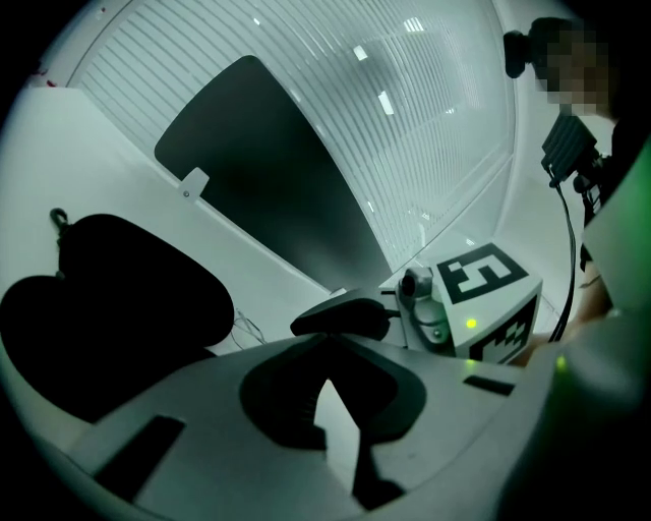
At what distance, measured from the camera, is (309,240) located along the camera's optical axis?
37.2 centimetres

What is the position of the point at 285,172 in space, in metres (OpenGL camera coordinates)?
(-0.073, 0.160, -0.253)

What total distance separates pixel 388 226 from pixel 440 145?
34.7 cm

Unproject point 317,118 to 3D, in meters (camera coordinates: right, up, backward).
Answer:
(-0.016, 0.290, -0.248)

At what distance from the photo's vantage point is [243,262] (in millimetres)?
258

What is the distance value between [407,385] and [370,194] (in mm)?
441

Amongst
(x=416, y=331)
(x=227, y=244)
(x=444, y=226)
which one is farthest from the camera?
(x=444, y=226)

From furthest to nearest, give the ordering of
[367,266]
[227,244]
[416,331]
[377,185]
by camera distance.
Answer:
[367,266] > [377,185] > [227,244] > [416,331]

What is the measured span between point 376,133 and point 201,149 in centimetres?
37.1

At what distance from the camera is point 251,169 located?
228 millimetres

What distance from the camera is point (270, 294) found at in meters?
0.27

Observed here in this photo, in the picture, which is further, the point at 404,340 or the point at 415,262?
the point at 415,262

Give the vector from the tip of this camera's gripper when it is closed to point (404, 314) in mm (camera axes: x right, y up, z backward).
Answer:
(55, 10, -1)

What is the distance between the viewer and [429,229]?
1.980ft

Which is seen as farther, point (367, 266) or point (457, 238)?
point (457, 238)

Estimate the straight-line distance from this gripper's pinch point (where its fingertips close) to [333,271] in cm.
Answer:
36.7

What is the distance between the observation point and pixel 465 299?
6.7cm

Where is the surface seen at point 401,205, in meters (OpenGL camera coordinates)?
(0.251, 0.183, -0.465)

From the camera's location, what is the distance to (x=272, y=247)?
0.35m

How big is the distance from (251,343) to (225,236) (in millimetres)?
194

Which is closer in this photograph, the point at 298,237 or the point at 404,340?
the point at 404,340

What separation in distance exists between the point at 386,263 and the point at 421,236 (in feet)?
0.76

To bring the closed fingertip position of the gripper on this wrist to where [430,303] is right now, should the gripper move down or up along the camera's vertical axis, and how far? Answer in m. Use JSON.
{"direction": "up", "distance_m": 0.022}

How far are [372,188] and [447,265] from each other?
361mm

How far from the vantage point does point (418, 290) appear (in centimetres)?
10.3

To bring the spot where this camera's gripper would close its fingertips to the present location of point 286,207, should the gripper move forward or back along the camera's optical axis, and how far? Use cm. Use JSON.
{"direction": "forward", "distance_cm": 18.7}

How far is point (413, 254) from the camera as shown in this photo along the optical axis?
26.29 inches
